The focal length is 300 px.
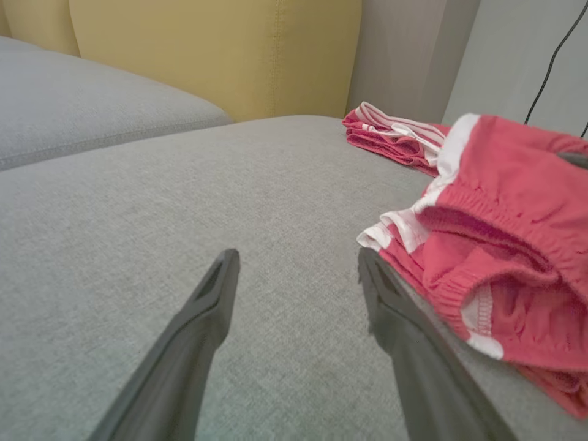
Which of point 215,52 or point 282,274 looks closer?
point 282,274

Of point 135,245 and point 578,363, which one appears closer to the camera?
point 578,363

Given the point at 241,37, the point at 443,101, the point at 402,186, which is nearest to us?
the point at 402,186

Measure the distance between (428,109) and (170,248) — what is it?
796 mm

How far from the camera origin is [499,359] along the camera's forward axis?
0.455 feet

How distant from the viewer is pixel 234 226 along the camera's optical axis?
0.668 feet

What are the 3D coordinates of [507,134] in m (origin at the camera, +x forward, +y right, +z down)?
(0.219, 0.159, -0.064)

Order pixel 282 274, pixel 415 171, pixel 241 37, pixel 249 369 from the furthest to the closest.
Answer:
1. pixel 241 37
2. pixel 415 171
3. pixel 282 274
4. pixel 249 369

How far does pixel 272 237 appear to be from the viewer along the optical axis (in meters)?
0.200

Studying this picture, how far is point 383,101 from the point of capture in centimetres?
77.4

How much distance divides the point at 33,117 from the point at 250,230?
47.1 cm

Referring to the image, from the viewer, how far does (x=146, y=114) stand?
54.0 cm

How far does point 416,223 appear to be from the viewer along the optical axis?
0.198 m

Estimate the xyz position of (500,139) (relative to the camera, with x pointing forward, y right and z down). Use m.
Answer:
(0.214, 0.149, -0.058)

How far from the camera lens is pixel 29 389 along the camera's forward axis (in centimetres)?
10.5

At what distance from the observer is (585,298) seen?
133 mm

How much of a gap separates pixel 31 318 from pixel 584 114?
101.7cm

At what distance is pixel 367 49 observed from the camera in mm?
744

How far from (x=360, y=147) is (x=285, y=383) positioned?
0.318 m

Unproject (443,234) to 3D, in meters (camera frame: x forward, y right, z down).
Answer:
(0.185, 0.093, 0.009)

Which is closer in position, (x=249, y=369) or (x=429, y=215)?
(x=249, y=369)

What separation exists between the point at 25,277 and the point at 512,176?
28.4cm

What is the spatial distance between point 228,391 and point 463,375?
9.2 centimetres
